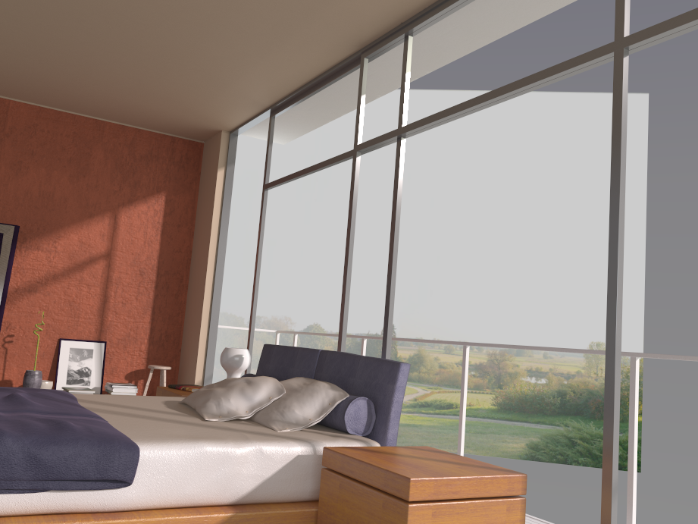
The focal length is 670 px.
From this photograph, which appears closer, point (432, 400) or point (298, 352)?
point (298, 352)

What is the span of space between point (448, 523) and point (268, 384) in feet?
4.81

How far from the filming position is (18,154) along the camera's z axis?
6.66m

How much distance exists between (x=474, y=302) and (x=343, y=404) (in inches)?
802

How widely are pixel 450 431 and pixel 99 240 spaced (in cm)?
1790

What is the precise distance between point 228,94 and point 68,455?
429cm

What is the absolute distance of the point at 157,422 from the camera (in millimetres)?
3169

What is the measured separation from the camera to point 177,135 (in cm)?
749

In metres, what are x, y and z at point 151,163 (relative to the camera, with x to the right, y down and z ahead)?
(-2.18, -1.08, 7.34)

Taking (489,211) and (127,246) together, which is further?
(489,211)

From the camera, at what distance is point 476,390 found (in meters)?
22.8

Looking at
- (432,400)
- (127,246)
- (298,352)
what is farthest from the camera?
(432,400)

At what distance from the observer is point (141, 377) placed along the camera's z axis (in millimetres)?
7151

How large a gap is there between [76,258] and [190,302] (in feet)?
4.11

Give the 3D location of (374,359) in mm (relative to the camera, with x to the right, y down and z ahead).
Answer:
(131, 510, 3543)

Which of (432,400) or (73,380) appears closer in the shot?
(73,380)

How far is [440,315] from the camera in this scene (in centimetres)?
2334

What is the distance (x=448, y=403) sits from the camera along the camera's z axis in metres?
22.9

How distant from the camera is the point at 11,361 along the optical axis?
652 centimetres

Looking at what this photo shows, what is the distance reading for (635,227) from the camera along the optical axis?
22.8 meters

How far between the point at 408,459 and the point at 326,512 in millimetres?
410

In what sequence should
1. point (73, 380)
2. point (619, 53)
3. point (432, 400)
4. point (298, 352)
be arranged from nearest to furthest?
point (619, 53) < point (298, 352) < point (73, 380) < point (432, 400)

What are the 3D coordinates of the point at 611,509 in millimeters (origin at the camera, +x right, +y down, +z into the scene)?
(1044, 983, 2700)
